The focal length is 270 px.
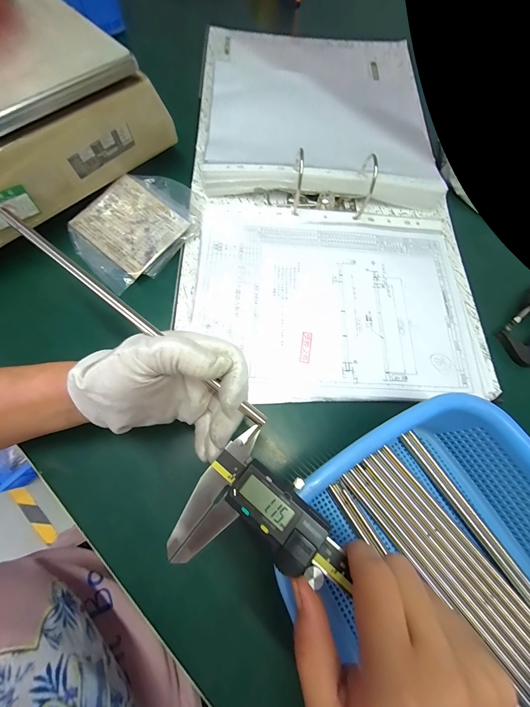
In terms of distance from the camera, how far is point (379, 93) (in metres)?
0.40

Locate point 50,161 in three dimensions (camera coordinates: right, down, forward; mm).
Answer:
(-211, -189, 265)

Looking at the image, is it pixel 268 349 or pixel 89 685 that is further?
pixel 268 349

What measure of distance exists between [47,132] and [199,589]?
1.412ft

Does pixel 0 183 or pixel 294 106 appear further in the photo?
pixel 294 106

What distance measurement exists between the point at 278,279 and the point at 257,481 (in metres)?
0.22

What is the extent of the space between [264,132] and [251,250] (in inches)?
7.28

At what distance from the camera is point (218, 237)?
0.32 meters

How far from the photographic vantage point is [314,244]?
0.33m

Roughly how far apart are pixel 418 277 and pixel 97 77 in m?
0.38

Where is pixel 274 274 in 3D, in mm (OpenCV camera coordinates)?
(11, -91, 309)

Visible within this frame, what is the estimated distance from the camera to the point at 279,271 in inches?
12.24

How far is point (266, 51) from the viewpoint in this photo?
1.414 ft

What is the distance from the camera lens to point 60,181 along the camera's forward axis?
28.1cm

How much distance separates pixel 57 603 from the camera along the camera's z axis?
7.32 inches

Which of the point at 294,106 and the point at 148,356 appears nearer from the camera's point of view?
the point at 148,356

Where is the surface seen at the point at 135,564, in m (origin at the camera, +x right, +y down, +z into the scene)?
(-0.108, 0.176, 0.225)

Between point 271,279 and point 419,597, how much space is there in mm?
278

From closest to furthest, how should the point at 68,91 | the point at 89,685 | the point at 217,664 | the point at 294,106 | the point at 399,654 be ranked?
the point at 399,654, the point at 89,685, the point at 217,664, the point at 68,91, the point at 294,106

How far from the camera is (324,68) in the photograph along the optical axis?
0.41m

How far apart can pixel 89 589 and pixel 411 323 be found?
0.40 metres

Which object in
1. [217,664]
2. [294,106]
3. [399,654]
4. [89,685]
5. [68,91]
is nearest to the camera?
[399,654]

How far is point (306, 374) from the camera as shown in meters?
0.27
